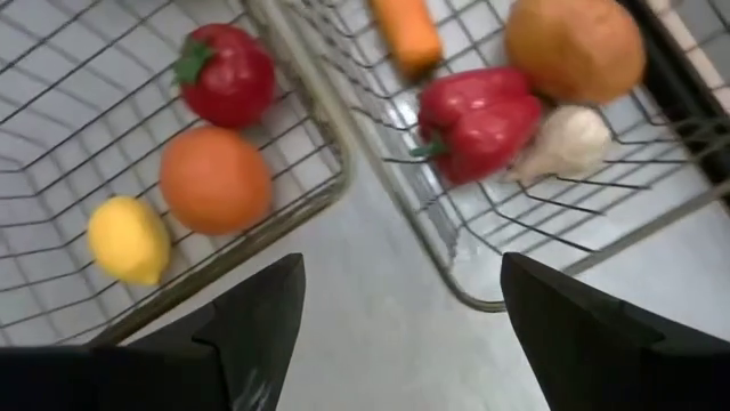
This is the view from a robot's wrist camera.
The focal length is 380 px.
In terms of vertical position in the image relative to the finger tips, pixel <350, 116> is further up.
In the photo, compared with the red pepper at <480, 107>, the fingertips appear lower.
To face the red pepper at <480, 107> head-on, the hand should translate 5.6 cm to the right and 3.3 cm up.
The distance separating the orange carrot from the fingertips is 20.6 cm.
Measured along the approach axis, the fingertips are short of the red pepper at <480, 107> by 13.7 cm.
